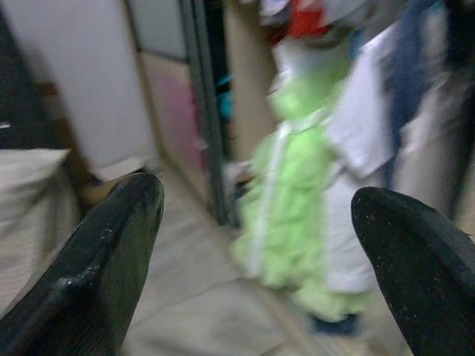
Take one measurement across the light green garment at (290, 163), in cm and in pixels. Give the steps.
Physical span ≈ 50.6 cm
Edges: (285, 83), (301, 306)
Span in pixels = √((301 − 285)² + (306 − 83)²) = 224 px
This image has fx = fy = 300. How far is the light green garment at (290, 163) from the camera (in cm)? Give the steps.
Distance from the camera = focal length × physical span / span in pixels = 300 × 50.6 / 224 = 67.8 cm
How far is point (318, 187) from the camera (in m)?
0.639
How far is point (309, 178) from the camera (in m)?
0.674
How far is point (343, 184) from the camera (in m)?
0.547
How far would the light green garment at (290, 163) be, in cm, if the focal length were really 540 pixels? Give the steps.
Distance from the camera = focal length × physical span / span in pixels = 540 × 50.6 / 224 = 122.0 cm
